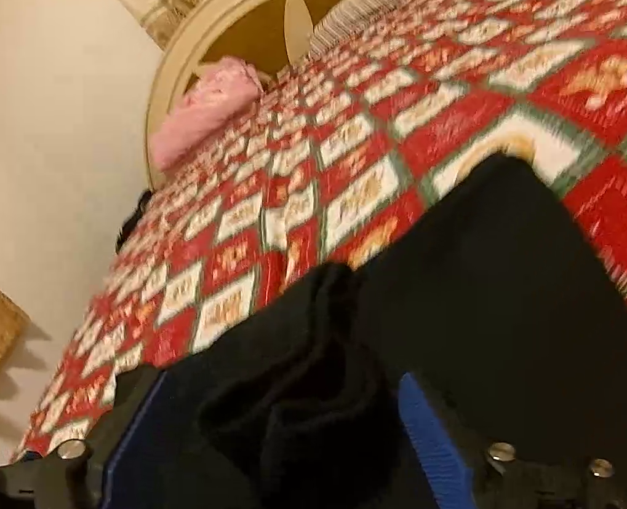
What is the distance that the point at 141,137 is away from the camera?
1.832 meters

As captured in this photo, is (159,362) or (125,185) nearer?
(159,362)

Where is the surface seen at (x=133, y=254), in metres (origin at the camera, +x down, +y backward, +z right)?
(-0.004, -0.926, -0.473)

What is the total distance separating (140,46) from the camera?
157.7cm

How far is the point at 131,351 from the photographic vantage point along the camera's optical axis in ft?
1.496

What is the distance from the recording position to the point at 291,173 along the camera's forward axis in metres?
0.523

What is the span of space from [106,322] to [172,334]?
34.3 cm

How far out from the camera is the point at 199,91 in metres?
1.476

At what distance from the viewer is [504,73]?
0.269m

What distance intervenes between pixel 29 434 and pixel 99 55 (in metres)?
1.845

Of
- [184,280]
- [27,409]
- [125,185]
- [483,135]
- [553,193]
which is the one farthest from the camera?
[125,185]

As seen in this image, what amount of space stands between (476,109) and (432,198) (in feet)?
0.334

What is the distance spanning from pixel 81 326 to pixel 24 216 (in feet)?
4.486

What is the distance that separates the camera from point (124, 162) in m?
1.897

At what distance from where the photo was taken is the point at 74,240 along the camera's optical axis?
6.118 feet

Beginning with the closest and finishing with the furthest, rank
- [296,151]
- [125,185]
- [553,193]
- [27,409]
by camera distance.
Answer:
[553,193]
[296,151]
[27,409]
[125,185]

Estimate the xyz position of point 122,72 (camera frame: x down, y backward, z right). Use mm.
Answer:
(-971, -1636, -972)

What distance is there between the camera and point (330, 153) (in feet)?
1.529

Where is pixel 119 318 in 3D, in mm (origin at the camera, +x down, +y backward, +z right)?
(112, -604, -343)

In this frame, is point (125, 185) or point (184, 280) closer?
point (184, 280)

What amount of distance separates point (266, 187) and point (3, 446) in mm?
1499

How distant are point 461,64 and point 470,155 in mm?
270

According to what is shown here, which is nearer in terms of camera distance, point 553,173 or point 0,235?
point 553,173
